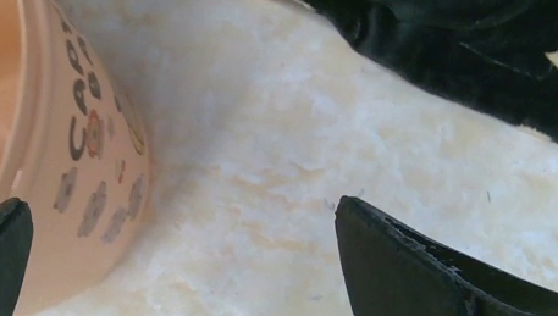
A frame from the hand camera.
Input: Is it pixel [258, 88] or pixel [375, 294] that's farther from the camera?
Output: pixel [258, 88]
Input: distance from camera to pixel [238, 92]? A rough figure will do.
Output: 43 cm
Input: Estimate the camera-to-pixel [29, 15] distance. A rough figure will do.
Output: 18 cm
